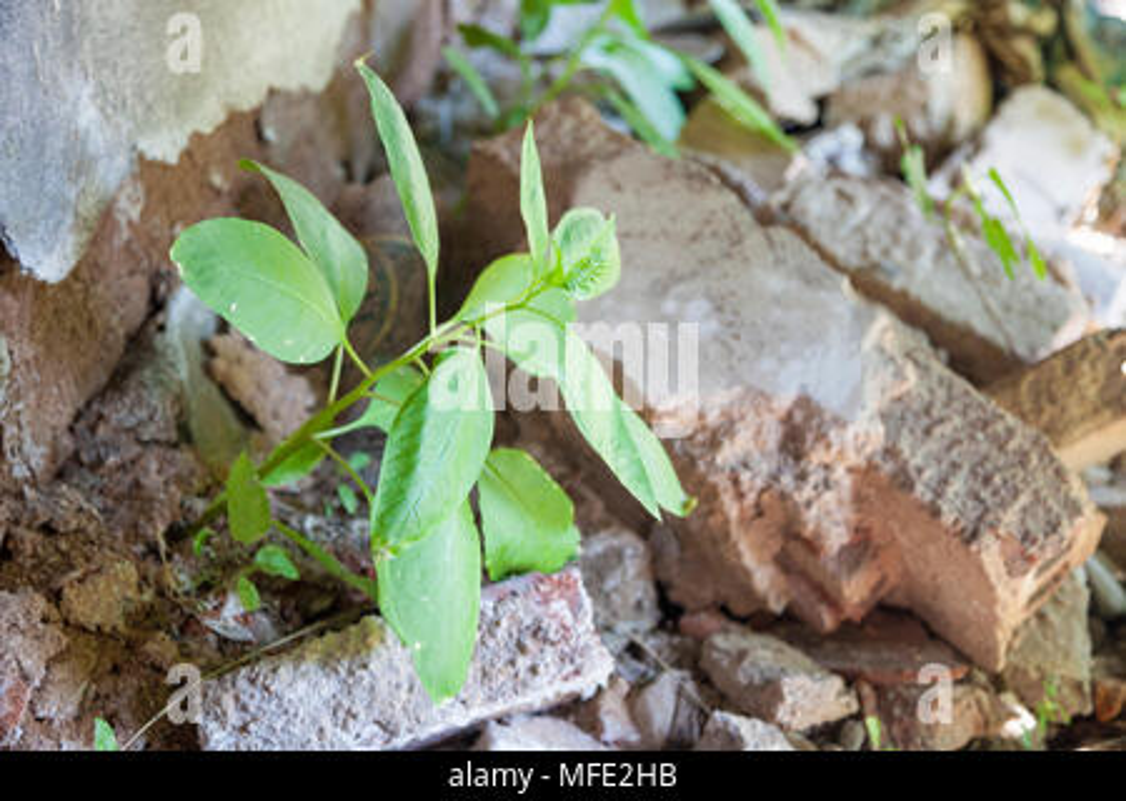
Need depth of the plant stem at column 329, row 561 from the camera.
About 46.0 cm.
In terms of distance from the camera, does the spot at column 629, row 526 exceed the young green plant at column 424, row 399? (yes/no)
Yes.
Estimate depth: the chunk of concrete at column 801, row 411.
About 51.6 cm.
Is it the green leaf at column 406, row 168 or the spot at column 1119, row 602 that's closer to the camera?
The green leaf at column 406, row 168.
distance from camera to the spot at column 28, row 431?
About 45.8 cm.
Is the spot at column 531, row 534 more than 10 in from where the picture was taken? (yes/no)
Yes.
